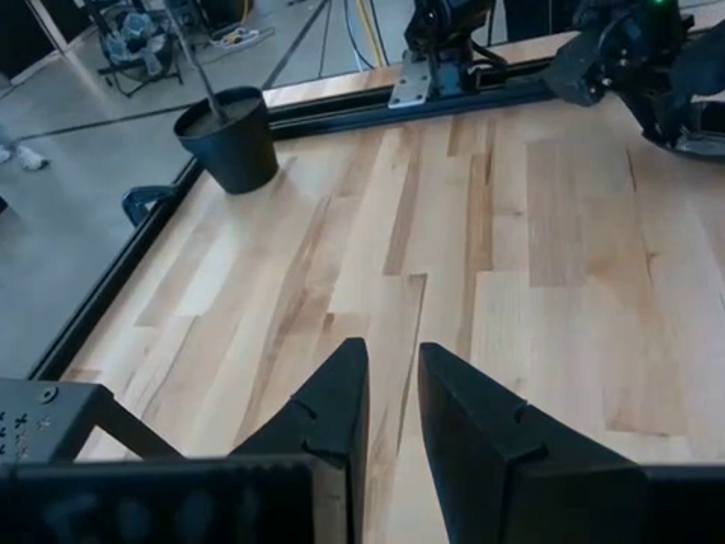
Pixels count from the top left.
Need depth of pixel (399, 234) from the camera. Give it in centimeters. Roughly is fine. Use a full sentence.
Relative to the camera, pixel (399, 234) sits at a depth of 49 cm.
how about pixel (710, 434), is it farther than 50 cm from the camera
no
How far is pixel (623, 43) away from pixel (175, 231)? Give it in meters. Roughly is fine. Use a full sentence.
The Euclidean distance from pixel (623, 43) to pixel (175, 231) measures 0.52 m.
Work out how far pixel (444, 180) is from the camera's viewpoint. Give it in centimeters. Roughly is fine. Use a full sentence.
The estimated depth of pixel (444, 180) from the camera is 53 cm.
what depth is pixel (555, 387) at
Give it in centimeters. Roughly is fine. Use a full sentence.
Pixel (555, 387) lies at roughly 34 cm from the camera.
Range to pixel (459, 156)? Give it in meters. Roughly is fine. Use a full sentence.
The distance between the lens and pixel (459, 156) is 0.56 m.
